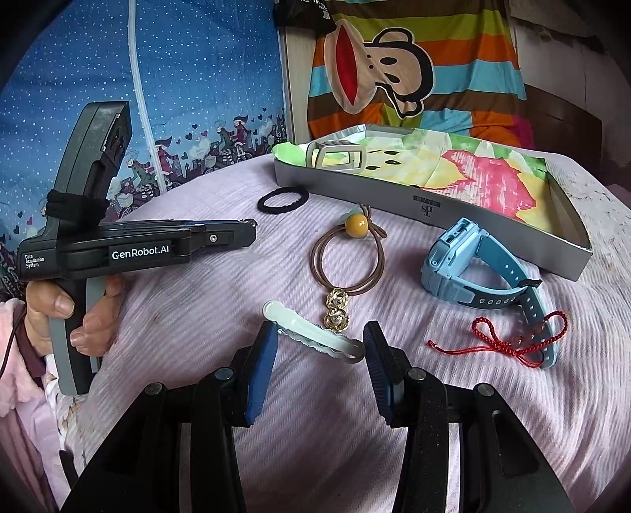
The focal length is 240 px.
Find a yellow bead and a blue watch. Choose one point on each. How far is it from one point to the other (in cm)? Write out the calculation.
Yellow bead: at (355, 225), depth ≈ 17.5 cm
Blue watch: at (465, 241), depth ≈ 12.6 cm
Offset across the image ≈ 6.3 cm
Depth offset = 17.5 − 12.6 = 4.9 cm
Straight-line distance = √(offset across the image² + depth offset²) = √(6.3² + 4.9²) = 8.0 cm
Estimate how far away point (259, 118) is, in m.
0.941
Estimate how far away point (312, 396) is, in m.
0.106
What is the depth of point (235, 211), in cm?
22.7
